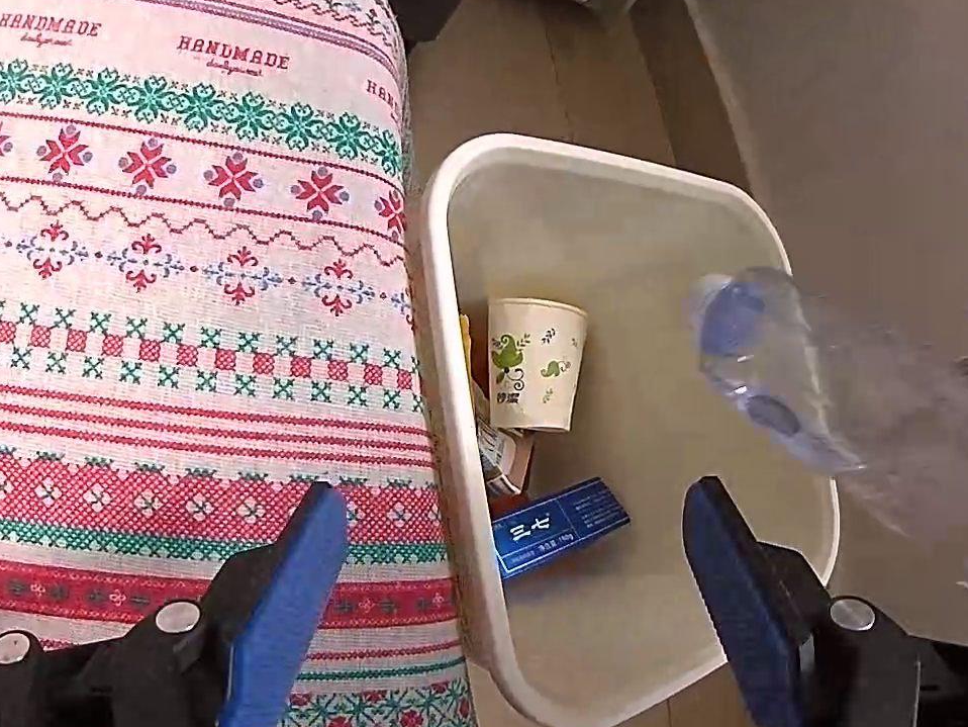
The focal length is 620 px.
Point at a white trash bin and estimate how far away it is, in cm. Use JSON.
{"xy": [630, 172], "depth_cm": 27.1}
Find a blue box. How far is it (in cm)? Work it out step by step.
Position in the image: (559, 526)
Opposite edges: (542, 497), (568, 552)
Size in pixels = sqrt((568 - 542)^2 + (552 - 497)^2) = 61 px
Real size ≈ 4.0 cm
Depth = focal length * real size / size in pixels = 620 * 4.0 / 61 = 40.7 cm
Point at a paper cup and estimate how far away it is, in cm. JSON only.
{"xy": [530, 361], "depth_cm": 38.9}
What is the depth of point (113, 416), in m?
0.14
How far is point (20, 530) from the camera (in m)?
0.12
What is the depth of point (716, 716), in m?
0.57
